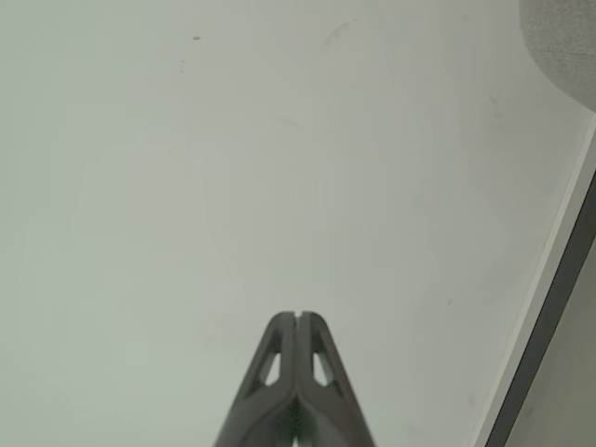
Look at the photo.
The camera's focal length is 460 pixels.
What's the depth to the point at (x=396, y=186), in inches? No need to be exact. About 26 in from the camera.
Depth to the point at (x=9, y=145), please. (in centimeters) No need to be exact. About 61 cm from the camera.
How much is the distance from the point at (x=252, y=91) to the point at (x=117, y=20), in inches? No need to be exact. Just about 7 in.
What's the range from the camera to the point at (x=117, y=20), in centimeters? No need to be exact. It's 57 cm away.
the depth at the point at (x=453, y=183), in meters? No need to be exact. That's 0.65 m.
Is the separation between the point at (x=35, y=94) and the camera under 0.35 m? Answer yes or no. no
